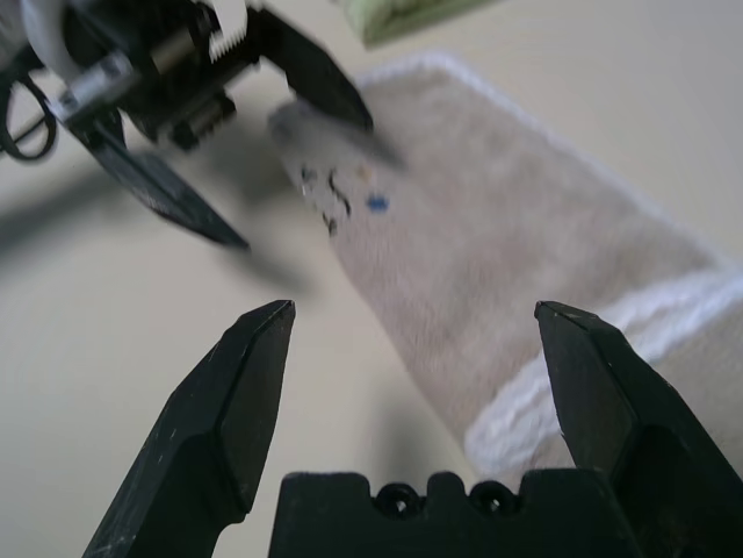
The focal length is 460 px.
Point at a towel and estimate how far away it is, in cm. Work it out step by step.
Pixel: (466, 215)
Opposite edges: (403, 359), (648, 203)
Size in pixels = sqrt((648 - 403)^2 + (359 - 203)^2) = 290 px
Physical size: about 12.4 cm
Distance = focal length * physical size / size in pixels = 460 * 12.4 / 290 = 19.7 cm
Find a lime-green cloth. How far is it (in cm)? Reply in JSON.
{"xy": [377, 20], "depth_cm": 32.2}
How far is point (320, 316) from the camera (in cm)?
20.0
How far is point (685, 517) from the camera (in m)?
0.067
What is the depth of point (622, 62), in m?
0.257
